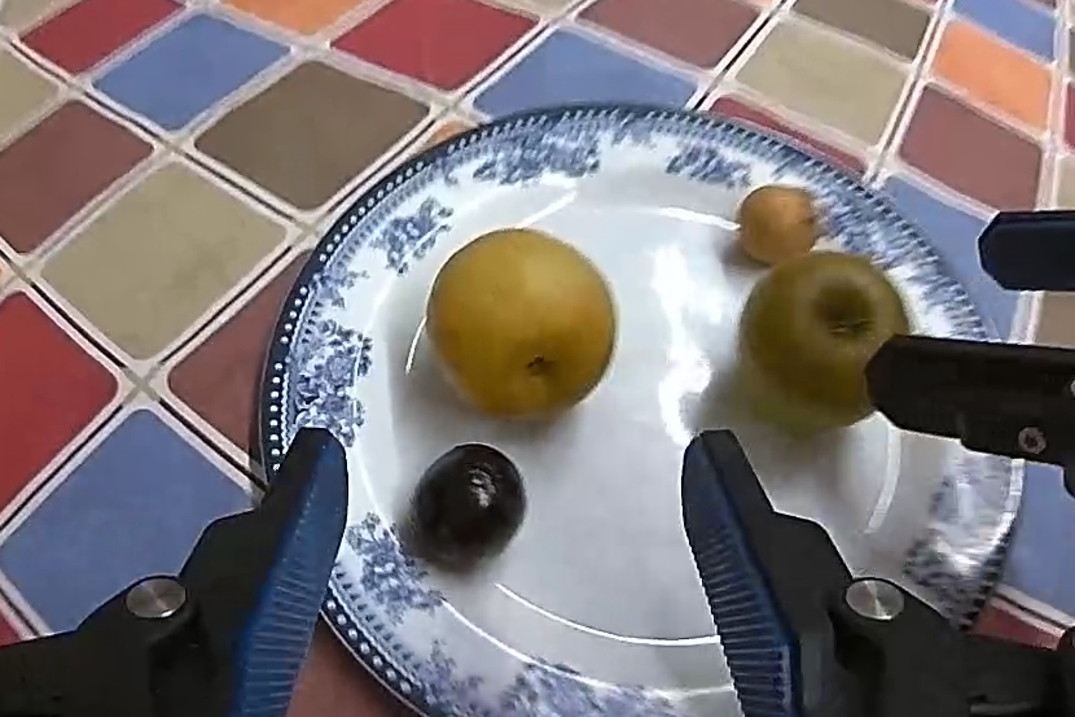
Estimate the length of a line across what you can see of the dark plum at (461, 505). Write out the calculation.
Real span ~ 2.6 cm
Opposite edges: (425, 469), (503, 547)
Span in the image = sqrt((503 - 425)**2 + (547 - 469)**2) = 110 px
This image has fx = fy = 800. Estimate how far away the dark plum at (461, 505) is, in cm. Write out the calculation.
Distance = focal length * real span / span in the image = 800 * 2.6 / 110 = 18.9 cm
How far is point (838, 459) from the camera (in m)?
0.206
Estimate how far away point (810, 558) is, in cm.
8.6
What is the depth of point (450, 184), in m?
0.258
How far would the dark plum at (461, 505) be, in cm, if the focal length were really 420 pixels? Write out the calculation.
Distance = focal length * real span / span in the image = 420 * 2.6 / 110 = 9.9 cm
